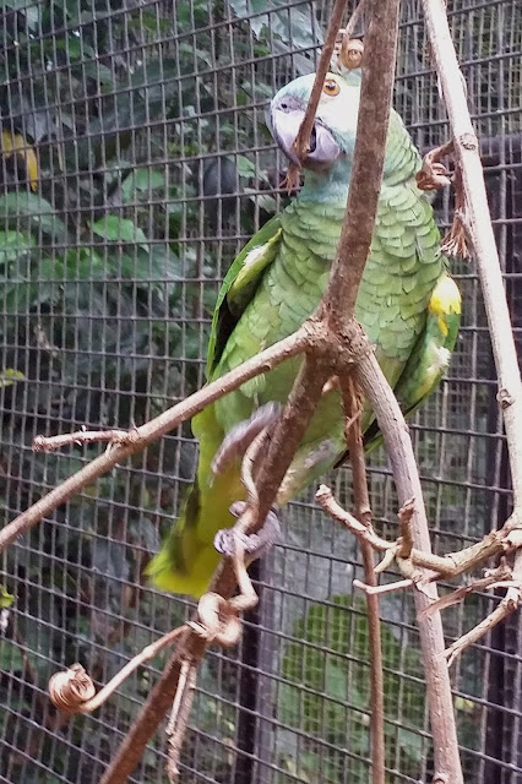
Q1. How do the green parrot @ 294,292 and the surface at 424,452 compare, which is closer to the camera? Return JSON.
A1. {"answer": "green parrot @ 294,292"}

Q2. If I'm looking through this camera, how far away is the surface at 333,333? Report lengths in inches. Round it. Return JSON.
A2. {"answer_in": 18}

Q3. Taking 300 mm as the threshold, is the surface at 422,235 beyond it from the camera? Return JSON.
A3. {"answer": true}

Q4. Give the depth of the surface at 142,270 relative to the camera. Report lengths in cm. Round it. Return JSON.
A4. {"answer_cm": 94}

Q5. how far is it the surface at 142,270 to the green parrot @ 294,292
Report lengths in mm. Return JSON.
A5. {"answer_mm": 284}

